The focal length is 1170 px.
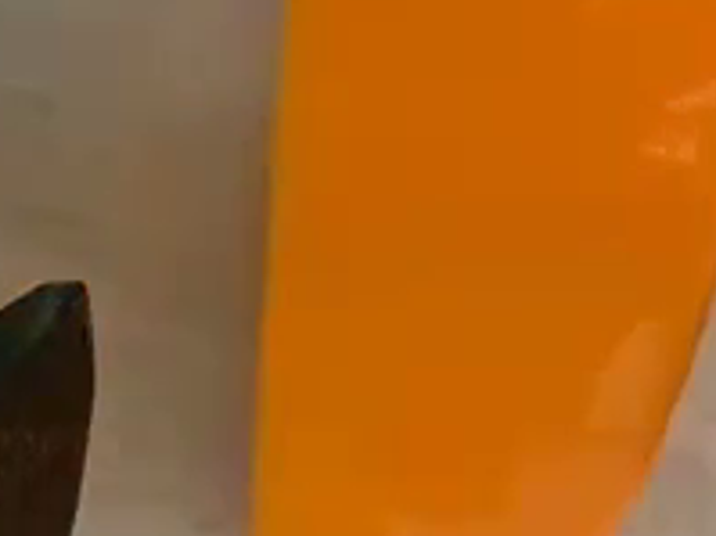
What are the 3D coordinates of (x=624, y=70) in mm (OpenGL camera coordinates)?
(21, 16, -92)

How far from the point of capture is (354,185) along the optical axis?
9.6 cm

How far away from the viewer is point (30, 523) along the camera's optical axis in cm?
9.0

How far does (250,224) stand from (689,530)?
0.202ft

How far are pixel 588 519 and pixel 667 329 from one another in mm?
18

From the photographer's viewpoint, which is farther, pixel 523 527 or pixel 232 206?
pixel 232 206

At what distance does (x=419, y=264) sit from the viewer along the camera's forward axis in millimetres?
98

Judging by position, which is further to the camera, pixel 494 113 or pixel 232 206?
pixel 232 206

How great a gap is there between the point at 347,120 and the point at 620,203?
0.02 m

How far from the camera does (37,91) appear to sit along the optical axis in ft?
0.41

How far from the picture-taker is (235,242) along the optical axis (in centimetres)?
13.0

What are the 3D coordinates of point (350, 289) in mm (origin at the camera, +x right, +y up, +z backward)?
(-1, -2, -99)

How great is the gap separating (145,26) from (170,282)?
0.03 metres

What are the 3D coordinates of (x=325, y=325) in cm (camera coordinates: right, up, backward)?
(-0.3, -0.5, -10.0)

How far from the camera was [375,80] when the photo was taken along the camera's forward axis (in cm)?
9.3

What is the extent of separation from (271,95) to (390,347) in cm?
3.7

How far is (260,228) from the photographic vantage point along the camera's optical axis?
5.09 inches

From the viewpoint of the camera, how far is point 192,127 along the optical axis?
0.13 metres

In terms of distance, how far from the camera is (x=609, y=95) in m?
0.09
